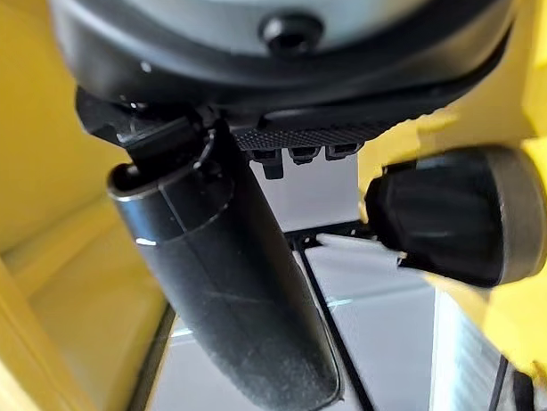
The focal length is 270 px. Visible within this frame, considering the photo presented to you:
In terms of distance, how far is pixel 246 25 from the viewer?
4.2cm

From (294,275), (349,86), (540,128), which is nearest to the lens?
(349,86)

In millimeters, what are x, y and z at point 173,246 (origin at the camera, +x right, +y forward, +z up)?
(-23, 61, -9)

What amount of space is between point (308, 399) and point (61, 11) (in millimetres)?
112

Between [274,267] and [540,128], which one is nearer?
[274,267]

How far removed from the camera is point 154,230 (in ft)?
0.195

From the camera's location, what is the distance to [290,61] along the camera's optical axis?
47 millimetres

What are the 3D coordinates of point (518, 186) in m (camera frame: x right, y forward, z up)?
(0.208, 0.228, 0.016)

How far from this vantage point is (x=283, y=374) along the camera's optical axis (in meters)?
0.080

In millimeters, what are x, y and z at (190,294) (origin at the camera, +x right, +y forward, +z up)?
(-21, 68, -23)

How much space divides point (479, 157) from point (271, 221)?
27.4cm

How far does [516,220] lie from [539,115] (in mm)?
88

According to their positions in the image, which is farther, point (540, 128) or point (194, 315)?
point (540, 128)

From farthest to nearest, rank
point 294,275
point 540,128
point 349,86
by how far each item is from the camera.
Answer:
1. point 540,128
2. point 294,275
3. point 349,86

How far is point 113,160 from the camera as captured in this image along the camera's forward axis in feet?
0.967

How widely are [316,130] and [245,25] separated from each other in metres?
0.034

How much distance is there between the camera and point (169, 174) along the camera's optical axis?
0.056 metres

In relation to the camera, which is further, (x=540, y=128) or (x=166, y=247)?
(x=540, y=128)

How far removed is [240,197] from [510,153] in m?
0.287

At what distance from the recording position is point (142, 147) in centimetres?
5.8

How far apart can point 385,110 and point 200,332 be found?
0.073m

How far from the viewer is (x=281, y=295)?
0.073 metres

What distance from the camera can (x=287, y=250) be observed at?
76 millimetres
